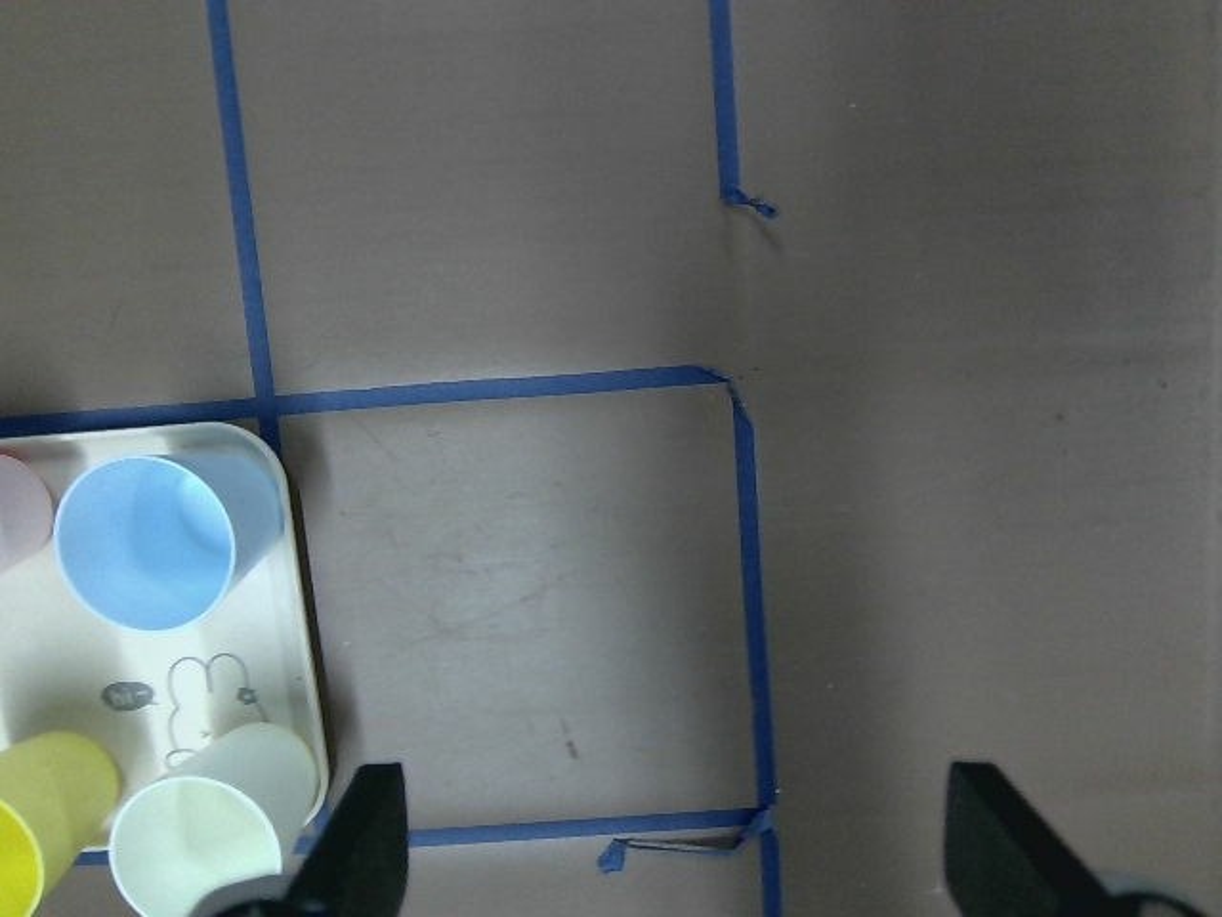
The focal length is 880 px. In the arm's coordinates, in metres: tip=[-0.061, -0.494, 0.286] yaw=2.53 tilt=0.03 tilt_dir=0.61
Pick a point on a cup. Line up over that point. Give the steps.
Cup: at (58, 774)
Spot straight below the gripper: (646, 500)
Offset right in the image ≈ -0.290 m
Offset up in the image ≈ -0.129 m
Image right, in the arm's axes = (cos(yaw), sin(yaw)) = (cos(2.53), sin(2.53)) = (-0.819, 0.574)
Image up, in the arm's axes = (-sin(yaw), cos(yaw)) = (-0.574, -0.819)
Move = offset right · image right + offset up · image up = -0.290 · (-0.819, 0.574) + (-0.129) · (-0.574, -0.819) = (0.312, -0.061) m
Goal = tip + move = (-0.061, -0.494) + (0.312, -0.061) = (0.251, -0.555) m
Distance to move = √(0.312² + (-0.061)²) = 0.318 m
Lined up to begin with (within 0.02 m)? 0.318 ≥ 0.02, so no
